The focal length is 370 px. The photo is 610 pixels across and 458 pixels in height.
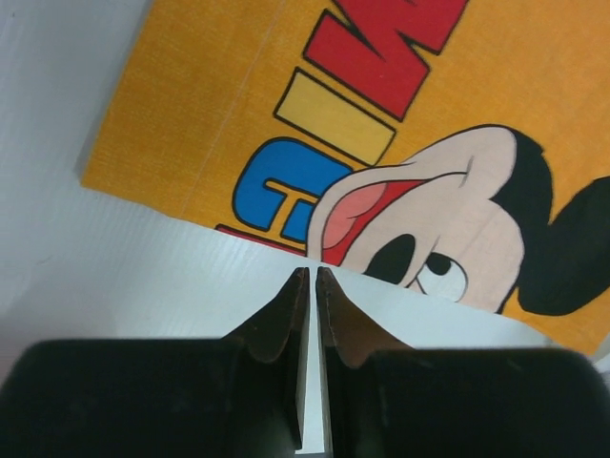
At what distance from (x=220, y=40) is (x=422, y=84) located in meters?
0.12

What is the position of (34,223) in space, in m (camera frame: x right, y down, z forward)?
(-0.130, -0.003, 0.174)

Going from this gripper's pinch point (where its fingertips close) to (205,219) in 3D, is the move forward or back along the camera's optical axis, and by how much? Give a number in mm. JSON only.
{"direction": "forward", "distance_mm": 58}

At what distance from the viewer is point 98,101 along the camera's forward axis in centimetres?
16.0

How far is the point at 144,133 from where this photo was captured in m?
0.17

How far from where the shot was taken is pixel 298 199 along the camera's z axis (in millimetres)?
226

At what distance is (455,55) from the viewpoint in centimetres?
21.9

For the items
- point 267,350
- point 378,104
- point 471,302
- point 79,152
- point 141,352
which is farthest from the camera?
point 471,302

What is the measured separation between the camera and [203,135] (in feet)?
0.61

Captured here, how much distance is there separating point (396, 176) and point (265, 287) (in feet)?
0.38

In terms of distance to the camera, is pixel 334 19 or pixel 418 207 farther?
pixel 418 207

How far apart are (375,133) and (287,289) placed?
0.14m

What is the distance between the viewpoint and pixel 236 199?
8.22 inches

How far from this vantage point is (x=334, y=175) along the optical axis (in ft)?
0.74

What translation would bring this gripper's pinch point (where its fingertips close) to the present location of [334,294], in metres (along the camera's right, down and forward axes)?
(0.006, 0.000, -0.036)

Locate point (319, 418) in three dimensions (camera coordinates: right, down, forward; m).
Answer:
(0.010, 0.182, 0.358)

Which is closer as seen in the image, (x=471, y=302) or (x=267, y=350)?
(x=267, y=350)

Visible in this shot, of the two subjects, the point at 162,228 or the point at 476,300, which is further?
the point at 476,300

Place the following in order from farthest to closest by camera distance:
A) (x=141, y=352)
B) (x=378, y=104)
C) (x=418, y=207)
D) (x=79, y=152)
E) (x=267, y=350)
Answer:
(x=418, y=207) > (x=378, y=104) > (x=79, y=152) > (x=267, y=350) > (x=141, y=352)

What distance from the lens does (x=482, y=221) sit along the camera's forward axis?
30.7cm

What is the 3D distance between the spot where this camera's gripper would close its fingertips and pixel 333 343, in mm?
72

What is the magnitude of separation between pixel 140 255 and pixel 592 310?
1.701 ft

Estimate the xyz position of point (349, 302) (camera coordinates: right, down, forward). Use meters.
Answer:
(0.011, 0.021, 0.106)

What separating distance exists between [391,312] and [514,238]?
0.13 metres

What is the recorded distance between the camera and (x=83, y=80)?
154mm

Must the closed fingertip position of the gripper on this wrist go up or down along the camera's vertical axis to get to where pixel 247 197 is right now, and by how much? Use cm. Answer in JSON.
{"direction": "up", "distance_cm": 3.7}

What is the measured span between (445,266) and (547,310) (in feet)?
0.72
